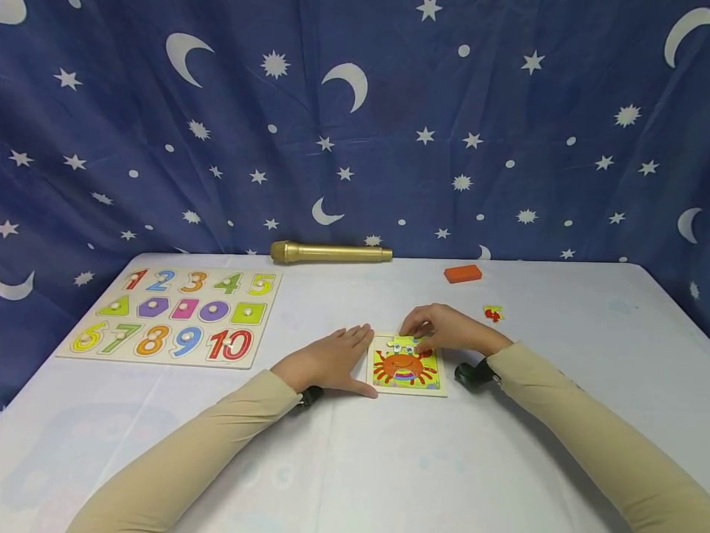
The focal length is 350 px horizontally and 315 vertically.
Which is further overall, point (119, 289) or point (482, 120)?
point (119, 289)

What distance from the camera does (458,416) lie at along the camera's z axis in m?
0.456

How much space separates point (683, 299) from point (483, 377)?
1.432ft

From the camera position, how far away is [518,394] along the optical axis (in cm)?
40.9

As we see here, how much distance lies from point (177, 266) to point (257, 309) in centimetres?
21.9

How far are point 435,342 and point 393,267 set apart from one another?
0.718 ft

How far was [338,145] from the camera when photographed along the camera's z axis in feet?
1.767

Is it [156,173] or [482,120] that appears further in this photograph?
[156,173]

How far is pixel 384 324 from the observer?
22.36 inches

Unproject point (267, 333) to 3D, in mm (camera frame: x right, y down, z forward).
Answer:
(-138, 117, 554)

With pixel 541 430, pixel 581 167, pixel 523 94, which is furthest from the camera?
pixel 581 167

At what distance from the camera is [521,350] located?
417 mm

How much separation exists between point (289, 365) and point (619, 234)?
0.653 metres

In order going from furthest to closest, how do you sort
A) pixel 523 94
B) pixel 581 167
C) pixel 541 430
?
pixel 581 167
pixel 523 94
pixel 541 430

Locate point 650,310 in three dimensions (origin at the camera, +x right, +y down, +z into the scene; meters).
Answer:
(0.502, 0.082, 0.612)

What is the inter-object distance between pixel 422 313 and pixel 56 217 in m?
0.592

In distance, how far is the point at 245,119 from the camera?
1.659ft

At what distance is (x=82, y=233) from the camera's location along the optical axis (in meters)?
0.594

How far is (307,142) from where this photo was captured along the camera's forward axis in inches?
21.04

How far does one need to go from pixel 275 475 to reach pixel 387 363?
0.207 metres

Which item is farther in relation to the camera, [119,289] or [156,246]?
[156,246]

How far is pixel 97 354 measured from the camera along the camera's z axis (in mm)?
517

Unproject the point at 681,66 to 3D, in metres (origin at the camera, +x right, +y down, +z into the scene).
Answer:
(0.422, -0.288, 0.469)
